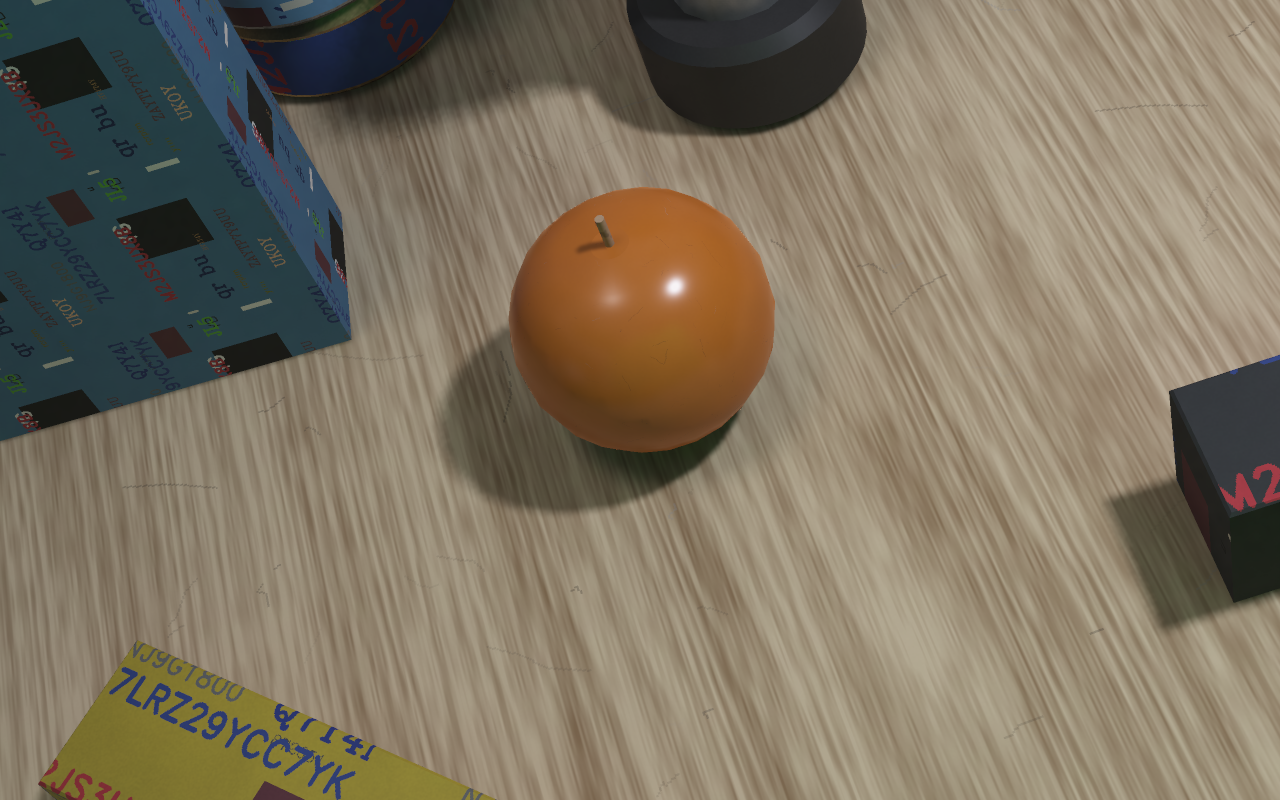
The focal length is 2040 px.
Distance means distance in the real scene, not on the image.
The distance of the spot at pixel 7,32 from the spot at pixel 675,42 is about 19.5 centimetres.
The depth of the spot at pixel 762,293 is 53.6 centimetres.
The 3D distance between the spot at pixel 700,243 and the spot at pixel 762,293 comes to 2.3 centimetres.
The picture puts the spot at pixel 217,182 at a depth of 55.7 centimetres.
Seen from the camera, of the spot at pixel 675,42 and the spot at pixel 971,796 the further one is the spot at pixel 675,42.
